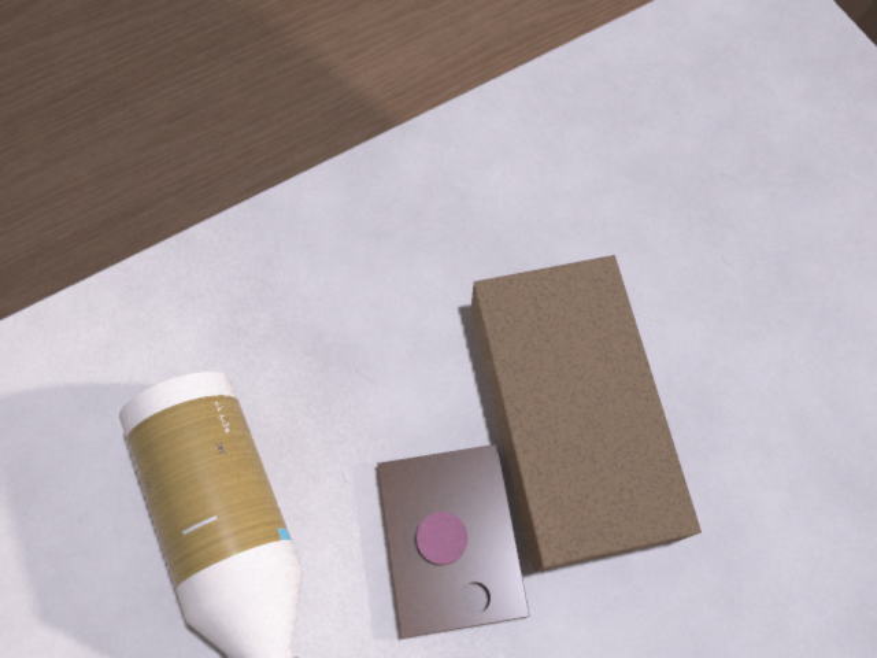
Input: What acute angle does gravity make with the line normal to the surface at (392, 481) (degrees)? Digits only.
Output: 0
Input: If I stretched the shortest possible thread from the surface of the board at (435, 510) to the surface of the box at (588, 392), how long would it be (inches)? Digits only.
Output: 0.2
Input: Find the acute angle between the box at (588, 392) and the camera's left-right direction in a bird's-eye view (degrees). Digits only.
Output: 78
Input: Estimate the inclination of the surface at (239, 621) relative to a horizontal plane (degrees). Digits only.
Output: 31
